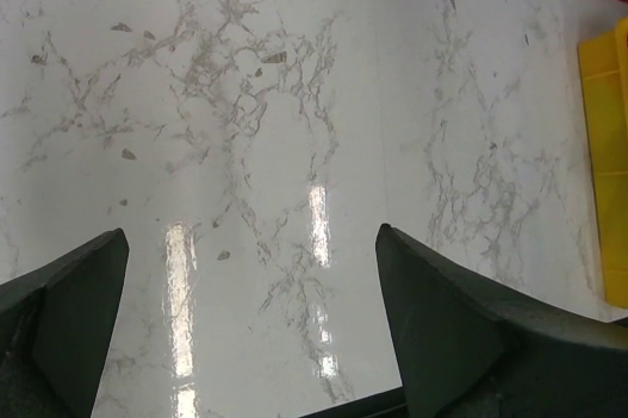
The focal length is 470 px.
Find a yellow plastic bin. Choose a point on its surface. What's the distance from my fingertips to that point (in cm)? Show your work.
Where the fingertips would meet: at (249, 240), depth: about 14.9 cm
Yellow plastic bin: at (603, 55), depth: about 57.1 cm
Ahead = object depth - fingertip depth = 57.1 - 14.9 = 42.2 cm
Right of the fingertips: about 43.4 cm
Down from the fingertips: about -17.5 cm
Distance = sqrt(ahead^2 + right^2 + down^2) = sqrt(42.2^2 + 43.4^2 + (-17.5)^2) = 63.0 cm
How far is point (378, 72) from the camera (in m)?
0.44
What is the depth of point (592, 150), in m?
0.60
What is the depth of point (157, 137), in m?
0.34
